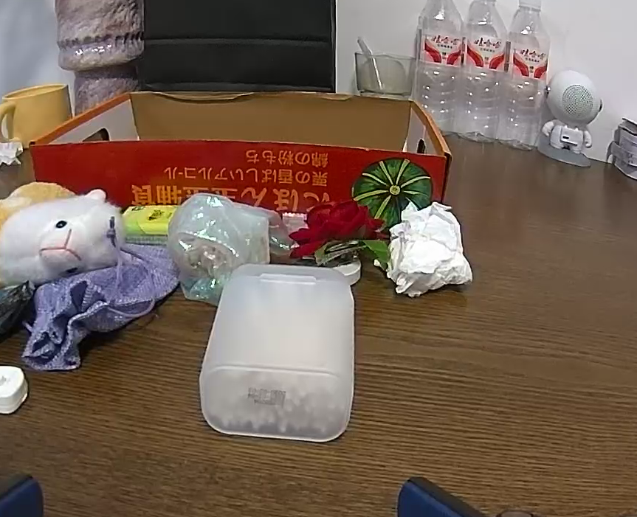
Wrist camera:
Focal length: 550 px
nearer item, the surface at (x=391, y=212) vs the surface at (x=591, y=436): The surface at (x=591, y=436).
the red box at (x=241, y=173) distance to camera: 40.3 centimeters.
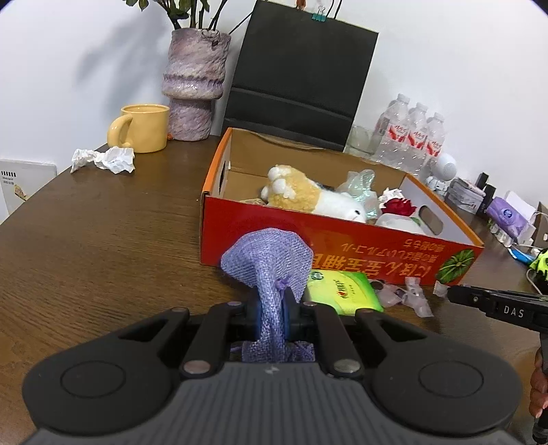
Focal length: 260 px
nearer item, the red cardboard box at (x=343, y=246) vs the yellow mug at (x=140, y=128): The red cardboard box.
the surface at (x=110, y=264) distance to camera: 19.3 centimeters.
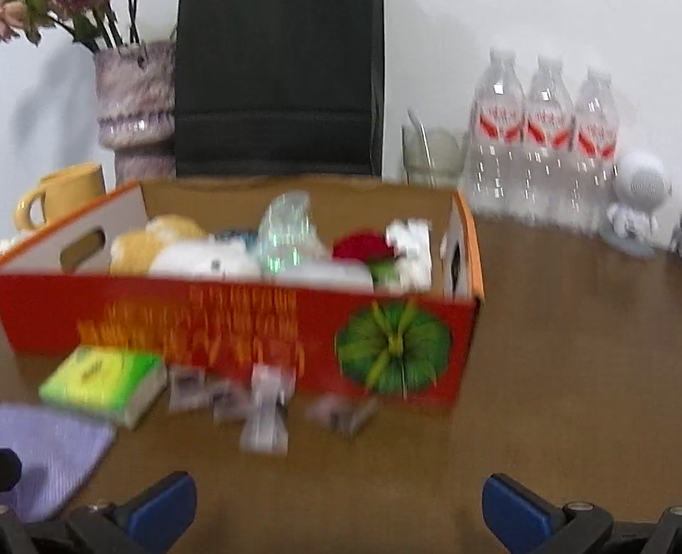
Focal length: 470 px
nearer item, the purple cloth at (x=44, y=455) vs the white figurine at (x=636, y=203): The purple cloth.
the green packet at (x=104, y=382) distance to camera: 23.4 centimeters.
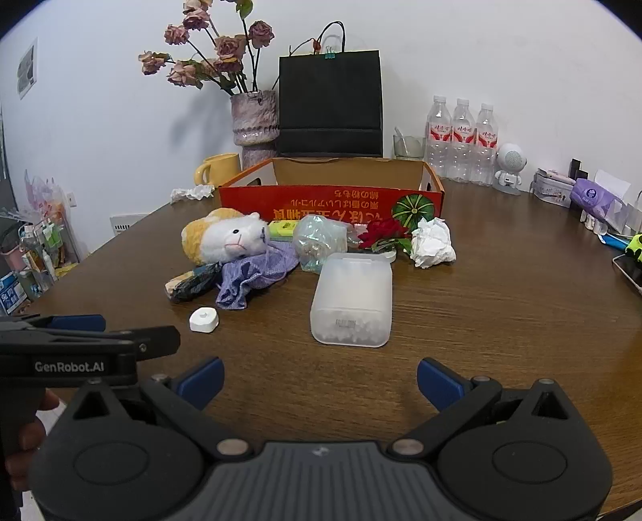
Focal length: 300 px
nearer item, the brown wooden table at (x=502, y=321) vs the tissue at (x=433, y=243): The brown wooden table.
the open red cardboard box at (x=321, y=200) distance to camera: 40.0 centimeters.
